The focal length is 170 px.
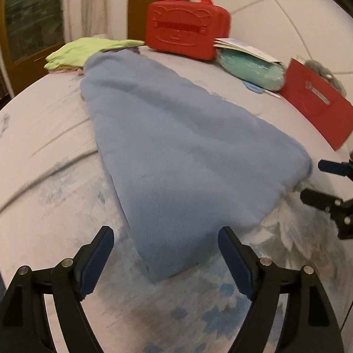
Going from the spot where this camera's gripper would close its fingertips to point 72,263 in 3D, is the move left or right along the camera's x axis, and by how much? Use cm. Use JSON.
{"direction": "left", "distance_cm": 4.3}

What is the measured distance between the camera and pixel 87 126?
0.230 metres

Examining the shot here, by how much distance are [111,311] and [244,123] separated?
264 millimetres

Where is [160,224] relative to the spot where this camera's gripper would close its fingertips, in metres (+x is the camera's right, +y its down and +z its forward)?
(-0.005, 0.000, 0.011)

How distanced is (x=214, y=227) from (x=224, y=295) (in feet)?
0.220

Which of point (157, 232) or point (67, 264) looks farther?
point (157, 232)

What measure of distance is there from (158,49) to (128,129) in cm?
53.7

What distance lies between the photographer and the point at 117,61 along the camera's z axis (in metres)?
0.271

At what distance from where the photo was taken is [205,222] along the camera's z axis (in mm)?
142

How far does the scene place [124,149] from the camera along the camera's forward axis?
185mm

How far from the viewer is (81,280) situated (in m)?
0.056

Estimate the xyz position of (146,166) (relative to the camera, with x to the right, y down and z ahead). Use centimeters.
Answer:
(-3.0, -1.0, 16.7)

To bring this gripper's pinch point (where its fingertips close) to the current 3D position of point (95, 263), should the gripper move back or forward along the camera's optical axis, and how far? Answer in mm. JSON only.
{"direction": "back", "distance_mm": 56}

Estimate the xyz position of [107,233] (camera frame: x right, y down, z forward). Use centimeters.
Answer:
(-4.3, 3.6, 9.5)

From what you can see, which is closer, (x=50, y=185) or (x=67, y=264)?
(x=67, y=264)

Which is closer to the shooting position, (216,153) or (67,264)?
(67,264)

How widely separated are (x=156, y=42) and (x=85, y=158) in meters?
0.571

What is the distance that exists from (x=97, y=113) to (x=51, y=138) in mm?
89

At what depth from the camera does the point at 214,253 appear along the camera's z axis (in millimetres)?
142

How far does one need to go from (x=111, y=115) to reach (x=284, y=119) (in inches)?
14.64

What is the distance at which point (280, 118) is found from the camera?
32.5 cm

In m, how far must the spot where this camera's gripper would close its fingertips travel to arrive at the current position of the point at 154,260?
0.033

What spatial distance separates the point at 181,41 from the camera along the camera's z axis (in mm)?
445

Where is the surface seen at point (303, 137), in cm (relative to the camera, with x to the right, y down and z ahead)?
(29.5, -9.3, 29.8)

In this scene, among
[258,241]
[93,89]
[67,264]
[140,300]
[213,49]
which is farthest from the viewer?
[213,49]

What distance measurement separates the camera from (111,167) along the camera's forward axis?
173 mm

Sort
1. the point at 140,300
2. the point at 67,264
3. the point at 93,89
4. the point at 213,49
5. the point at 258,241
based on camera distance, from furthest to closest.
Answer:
the point at 213,49, the point at 93,89, the point at 258,241, the point at 140,300, the point at 67,264
